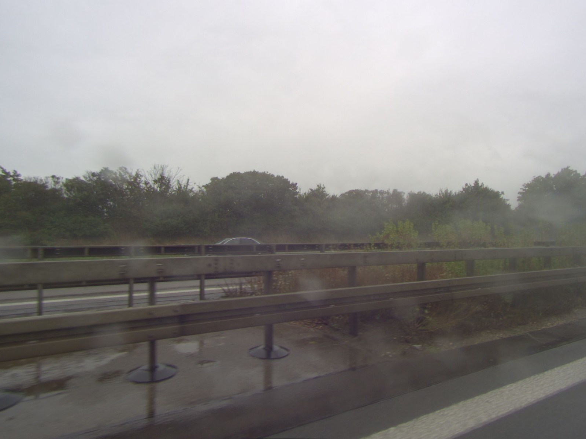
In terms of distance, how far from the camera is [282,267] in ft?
13.7

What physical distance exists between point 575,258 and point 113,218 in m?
26.7

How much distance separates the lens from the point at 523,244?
25.4 ft

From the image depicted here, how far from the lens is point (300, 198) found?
35.3m

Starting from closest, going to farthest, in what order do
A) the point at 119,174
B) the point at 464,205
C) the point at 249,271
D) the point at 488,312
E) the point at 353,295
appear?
the point at 249,271 → the point at 353,295 → the point at 488,312 → the point at 119,174 → the point at 464,205

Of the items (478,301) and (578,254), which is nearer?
(478,301)

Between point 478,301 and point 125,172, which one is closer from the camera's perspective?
point 478,301

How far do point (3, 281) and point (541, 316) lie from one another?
7.56 m

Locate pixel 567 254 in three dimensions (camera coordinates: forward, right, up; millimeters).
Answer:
(8619, 6491, -803)

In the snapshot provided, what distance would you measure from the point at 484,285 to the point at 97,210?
26.8 m

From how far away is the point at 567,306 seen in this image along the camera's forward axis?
23.3ft

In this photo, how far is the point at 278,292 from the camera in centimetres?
686

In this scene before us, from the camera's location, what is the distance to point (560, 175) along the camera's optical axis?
211 ft

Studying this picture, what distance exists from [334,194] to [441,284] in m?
33.8

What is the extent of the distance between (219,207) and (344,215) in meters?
13.3

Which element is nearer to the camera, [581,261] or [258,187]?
[581,261]

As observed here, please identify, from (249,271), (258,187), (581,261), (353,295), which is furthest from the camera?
(258,187)

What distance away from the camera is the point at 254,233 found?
31.5m

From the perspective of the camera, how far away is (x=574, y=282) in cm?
805

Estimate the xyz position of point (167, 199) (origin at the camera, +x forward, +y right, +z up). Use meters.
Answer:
(30.07, -10.57, 1.57)

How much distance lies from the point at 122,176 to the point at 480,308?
28.6m

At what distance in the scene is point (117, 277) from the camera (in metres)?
3.30

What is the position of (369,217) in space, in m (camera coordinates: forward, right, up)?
(38.30, 8.07, 0.23)
